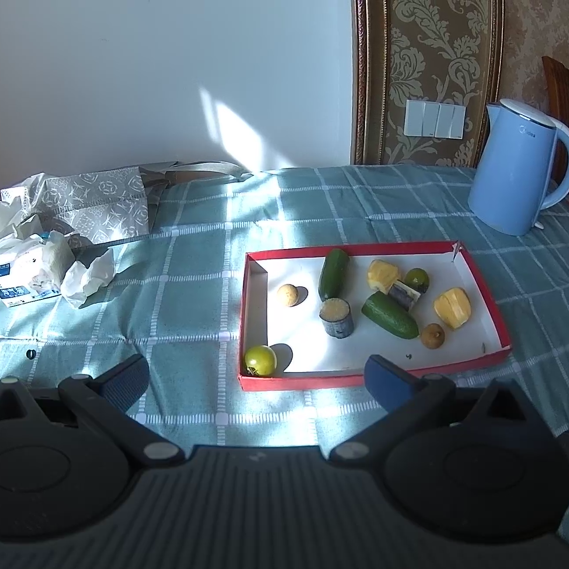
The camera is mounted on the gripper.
If the blue kettle at (509, 194) had been mistakenly moved to exactly where the green tomato at (261, 358) is, which way would it need to go back in the image, right or left?
Answer: right
After applying np.flipud to the image, which would appear higher, the blue kettle at (509, 194) or the green tomato at (261, 358)?
Answer: the green tomato
Which direction, right or left, is a sideways-moving arm going if it passes over the blue kettle at (509, 194) before the green tomato at (261, 358)?
Answer: left
